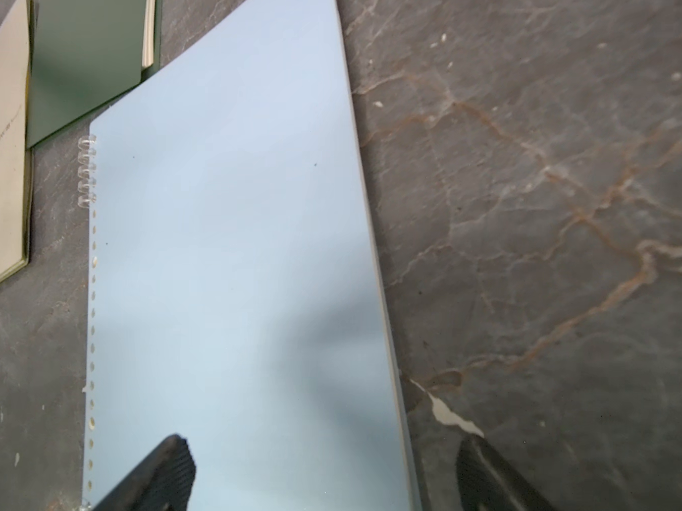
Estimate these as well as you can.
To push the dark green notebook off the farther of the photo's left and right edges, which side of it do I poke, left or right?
left
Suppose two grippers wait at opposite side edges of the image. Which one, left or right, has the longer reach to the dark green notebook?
right
